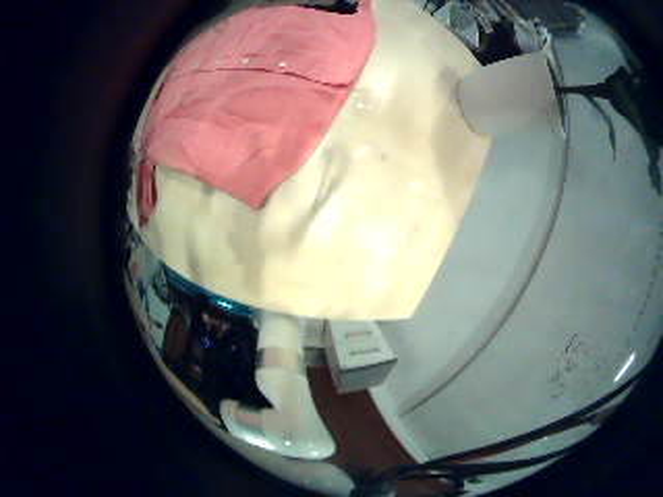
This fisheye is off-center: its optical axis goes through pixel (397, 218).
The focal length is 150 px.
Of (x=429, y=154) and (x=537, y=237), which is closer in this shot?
(x=429, y=154)

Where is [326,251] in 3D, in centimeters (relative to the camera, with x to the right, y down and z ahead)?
(-12.4, 5.7, 25.2)

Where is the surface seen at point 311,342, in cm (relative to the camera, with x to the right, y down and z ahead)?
(-84.5, 121.6, 113.5)

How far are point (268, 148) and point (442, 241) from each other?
399 mm

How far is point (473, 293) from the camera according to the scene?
70.8 centimetres

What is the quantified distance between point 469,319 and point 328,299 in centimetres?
74.2

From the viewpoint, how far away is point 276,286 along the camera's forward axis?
0.222 m

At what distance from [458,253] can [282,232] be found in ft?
2.757

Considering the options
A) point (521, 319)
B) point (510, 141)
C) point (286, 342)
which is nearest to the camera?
point (286, 342)

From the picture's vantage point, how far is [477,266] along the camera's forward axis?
28.89 inches

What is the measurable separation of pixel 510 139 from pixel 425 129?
2.588ft

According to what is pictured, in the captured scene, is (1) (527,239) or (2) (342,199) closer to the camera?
(2) (342,199)

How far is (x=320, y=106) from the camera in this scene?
0.182 m

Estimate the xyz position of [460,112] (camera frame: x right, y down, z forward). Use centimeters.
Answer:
(14.6, -24.7, 30.1)

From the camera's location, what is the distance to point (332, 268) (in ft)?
0.871

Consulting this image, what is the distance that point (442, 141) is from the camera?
299 millimetres

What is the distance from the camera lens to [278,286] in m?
0.224

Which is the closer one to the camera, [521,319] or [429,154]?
[429,154]

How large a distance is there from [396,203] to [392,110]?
169 mm

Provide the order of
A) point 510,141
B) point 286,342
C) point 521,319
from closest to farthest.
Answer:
point 286,342, point 521,319, point 510,141

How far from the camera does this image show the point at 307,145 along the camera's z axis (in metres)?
0.194

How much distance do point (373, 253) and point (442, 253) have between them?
0.192 metres

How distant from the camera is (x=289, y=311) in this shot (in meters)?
0.242
